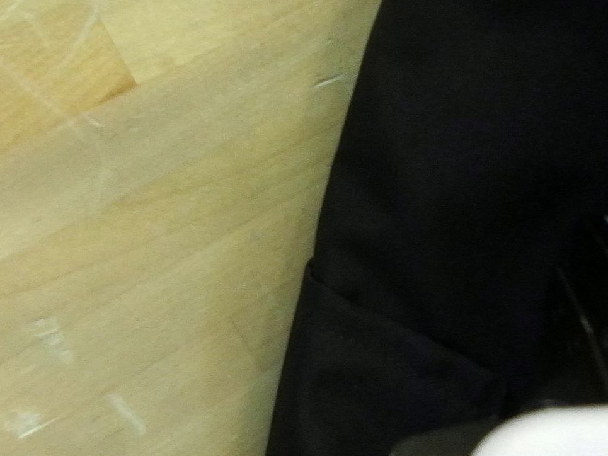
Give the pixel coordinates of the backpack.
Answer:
[489,179]

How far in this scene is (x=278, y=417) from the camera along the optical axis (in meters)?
0.238

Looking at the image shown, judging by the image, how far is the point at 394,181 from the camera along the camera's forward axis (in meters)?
0.195

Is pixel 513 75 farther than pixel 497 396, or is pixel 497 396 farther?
pixel 497 396

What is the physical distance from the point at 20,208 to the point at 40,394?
0.206ft

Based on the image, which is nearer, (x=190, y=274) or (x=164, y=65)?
(x=164, y=65)

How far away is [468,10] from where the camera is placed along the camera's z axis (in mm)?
176

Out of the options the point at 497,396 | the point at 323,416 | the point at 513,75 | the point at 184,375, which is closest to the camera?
the point at 513,75

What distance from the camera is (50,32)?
201mm

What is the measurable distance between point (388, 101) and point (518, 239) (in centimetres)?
5.5

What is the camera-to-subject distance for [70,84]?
0.677 ft

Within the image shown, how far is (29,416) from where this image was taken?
0.227m

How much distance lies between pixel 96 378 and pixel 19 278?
4.3 centimetres

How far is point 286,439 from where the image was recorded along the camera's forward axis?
0.232 m

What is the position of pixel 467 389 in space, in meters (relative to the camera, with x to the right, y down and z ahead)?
(0.053, 0.052, 0.207)

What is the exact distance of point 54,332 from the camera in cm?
22.3

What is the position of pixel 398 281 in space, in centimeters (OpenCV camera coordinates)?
(3.0, 1.7, 20.5)

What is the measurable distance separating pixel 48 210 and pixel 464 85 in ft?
0.428
